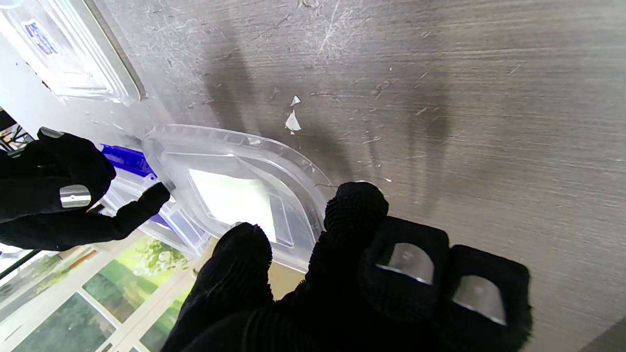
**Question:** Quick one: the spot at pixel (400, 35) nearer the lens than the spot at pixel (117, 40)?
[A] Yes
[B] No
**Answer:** A

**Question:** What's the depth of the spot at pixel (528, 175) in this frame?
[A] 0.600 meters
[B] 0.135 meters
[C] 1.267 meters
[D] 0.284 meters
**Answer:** B

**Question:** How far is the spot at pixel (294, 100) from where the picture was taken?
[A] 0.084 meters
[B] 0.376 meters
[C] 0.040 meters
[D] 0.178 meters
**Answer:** D

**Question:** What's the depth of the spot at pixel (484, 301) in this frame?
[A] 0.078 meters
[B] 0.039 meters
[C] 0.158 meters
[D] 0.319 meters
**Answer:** A

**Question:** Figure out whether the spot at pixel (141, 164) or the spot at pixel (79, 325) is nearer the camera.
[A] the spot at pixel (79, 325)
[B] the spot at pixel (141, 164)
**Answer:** B

